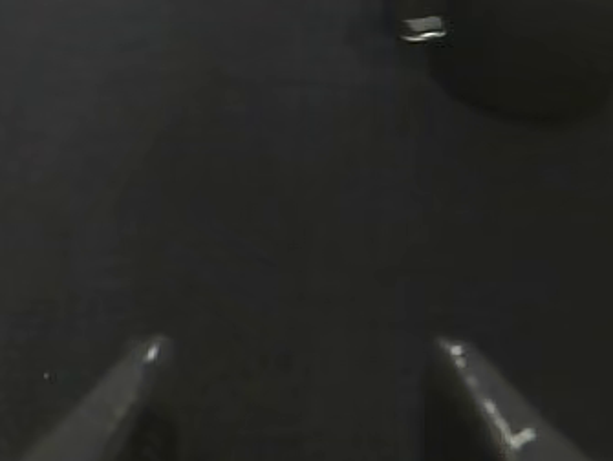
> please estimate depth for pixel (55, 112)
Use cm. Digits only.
39.5
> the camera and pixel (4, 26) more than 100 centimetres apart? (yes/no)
no
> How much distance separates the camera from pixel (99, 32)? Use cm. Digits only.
42.9
